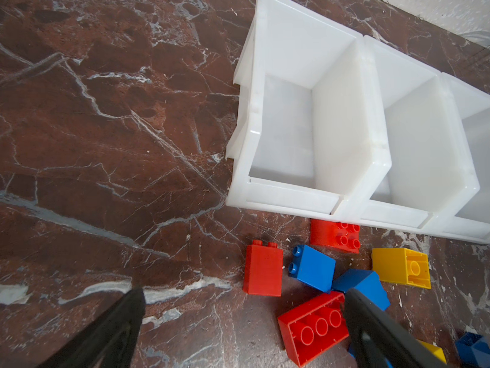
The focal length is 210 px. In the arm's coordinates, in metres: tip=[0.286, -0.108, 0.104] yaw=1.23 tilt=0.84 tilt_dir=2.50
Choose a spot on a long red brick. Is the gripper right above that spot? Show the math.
Long red brick: pixel (312, 328)
Going straight down, the gripper lands at: (205, 281)
Error right in the picture ≈ 0.094 m
Error up in the picture ≈ -0.038 m
Picture right, in the arm's axes = (cos(yaw), sin(yaw)) = (cos(1.23), sin(1.23)) = (0.334, 0.942)
Picture up, in the arm's axes = (-sin(yaw), cos(yaw)) = (-0.942, 0.334)
Move = error right × picture right + error up × picture up = 0.094 × (0.334, 0.942) + (-0.038) × (-0.942, 0.334) = (0.067, 0.076) m
Goal = tip + move = (0.286, -0.108) + (0.067, 0.076) = (0.353, -0.032) m
Distance to move = √(0.067² + 0.076²) = 0.101 m
Lined up (within 0.02 m)? 0.101 ≥ 0.02, so no
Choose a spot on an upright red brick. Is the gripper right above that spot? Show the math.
Upright red brick: pixel (263, 270)
Going straight down, the gripper lands at: (205, 281)
Error right in the picture ≈ 0.049 m
Error up in the picture ≈ 0.008 m
Picture right, in the arm's axes = (cos(yaw), sin(yaw)) = (cos(1.23), sin(1.23)) = (0.334, 0.942)
Picture up, in the arm's axes = (-sin(yaw), cos(yaw)) = (-0.942, 0.334)
Move = error right × picture right + error up × picture up = 0.049 × (0.334, 0.942) + 0.008 × (-0.942, 0.334) = (0.009, 0.049) m
Goal = tip + move = (0.286, -0.108) + (0.009, 0.049) = (0.295, -0.059) m
Distance to move = √(0.009² + 0.049²) = 0.050 m
Lined up (within 0.02 m)? 0.050 ≥ 0.02, so no
